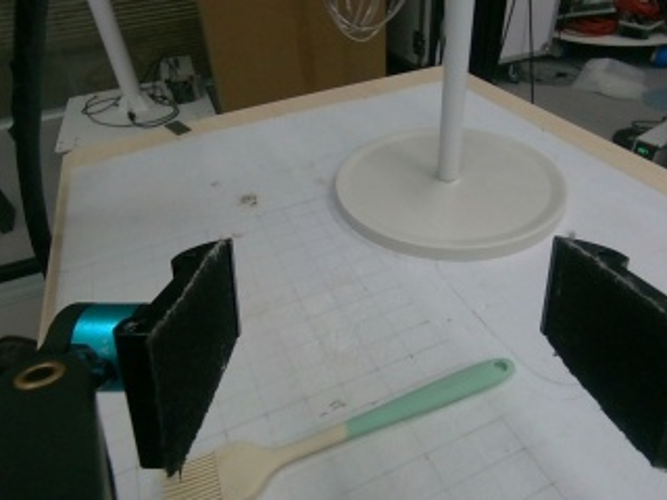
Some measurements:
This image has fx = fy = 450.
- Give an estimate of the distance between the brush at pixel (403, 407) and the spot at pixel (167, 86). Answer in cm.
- 222cm.
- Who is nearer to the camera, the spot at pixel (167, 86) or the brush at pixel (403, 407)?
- The brush at pixel (403, 407).
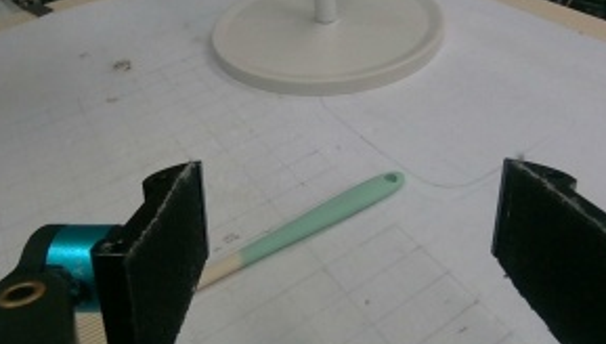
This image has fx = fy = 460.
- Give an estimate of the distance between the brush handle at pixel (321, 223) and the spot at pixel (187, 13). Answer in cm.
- 33cm.
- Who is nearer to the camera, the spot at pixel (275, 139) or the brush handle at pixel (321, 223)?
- The brush handle at pixel (321, 223).
